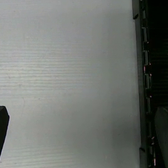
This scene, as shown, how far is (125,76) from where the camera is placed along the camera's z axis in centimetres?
32.8

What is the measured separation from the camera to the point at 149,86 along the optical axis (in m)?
0.279

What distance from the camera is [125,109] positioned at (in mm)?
327

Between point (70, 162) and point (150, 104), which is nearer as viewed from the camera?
point (150, 104)

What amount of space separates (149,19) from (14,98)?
202 mm

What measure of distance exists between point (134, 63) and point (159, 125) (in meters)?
0.196

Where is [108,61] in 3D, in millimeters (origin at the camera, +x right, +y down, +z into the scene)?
(32, -29, 327)

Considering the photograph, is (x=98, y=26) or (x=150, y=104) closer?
(x=150, y=104)

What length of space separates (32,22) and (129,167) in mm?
227

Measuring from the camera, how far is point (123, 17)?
0.331 m

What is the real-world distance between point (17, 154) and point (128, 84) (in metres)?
0.168

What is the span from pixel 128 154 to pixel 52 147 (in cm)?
9.9

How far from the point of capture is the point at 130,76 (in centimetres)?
32.9

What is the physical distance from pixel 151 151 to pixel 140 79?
84 mm

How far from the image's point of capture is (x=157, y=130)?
0.146m

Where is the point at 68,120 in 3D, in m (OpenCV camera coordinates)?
(-0.021, 0.047, 0.319)

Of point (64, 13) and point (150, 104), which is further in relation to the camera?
point (64, 13)

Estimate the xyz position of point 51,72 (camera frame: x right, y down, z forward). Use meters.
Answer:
(-0.042, -0.015, 0.318)

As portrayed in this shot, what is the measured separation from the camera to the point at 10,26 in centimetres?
31.4

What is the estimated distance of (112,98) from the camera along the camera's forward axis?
1.069ft

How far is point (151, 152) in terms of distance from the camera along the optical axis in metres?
0.278
